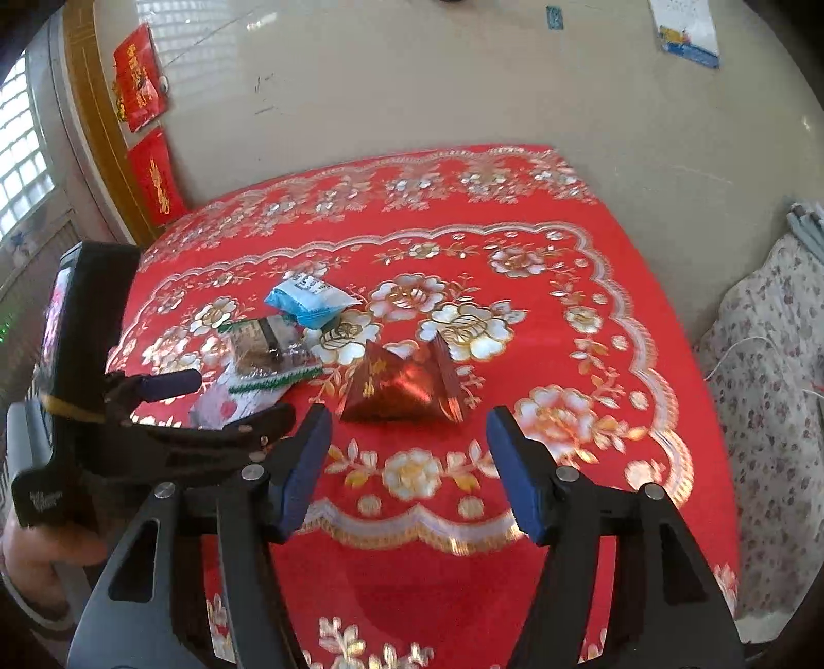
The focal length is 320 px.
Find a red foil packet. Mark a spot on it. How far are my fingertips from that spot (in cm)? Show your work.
Where the fingertips would meet: pixel (410, 423), depth ~ 12.9 cm
Red foil packet: pixel (407, 386), depth ~ 15.9 cm
Ahead = object depth - fingertip depth = 15.9 - 12.9 = 3.0 cm
Right of the fingertips ~ -0.1 cm
Down from the fingertips ~ -1.1 cm
Total distance = sqrt(ahead**2 + right**2 + down**2) = sqrt(3.0**2 + (-0.1)**2 + (-1.1)**2) = 3.2 cm
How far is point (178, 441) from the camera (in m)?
0.106
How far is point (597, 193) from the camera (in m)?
0.508
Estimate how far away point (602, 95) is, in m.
0.367
